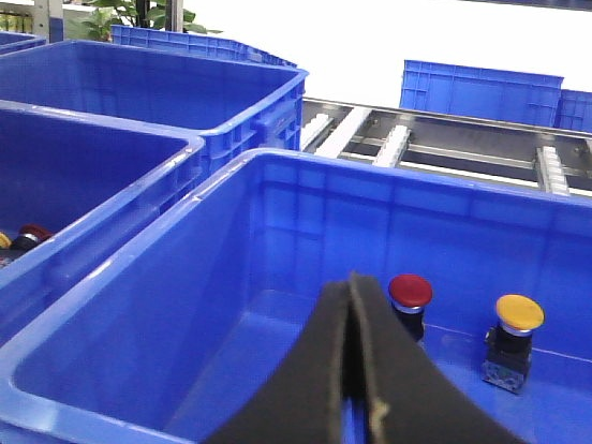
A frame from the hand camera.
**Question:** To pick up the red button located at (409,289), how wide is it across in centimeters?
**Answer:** ~3.6 cm

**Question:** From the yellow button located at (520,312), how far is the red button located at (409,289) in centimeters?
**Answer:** ~8.8 cm

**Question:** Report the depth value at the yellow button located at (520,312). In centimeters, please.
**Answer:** ~41.4 cm

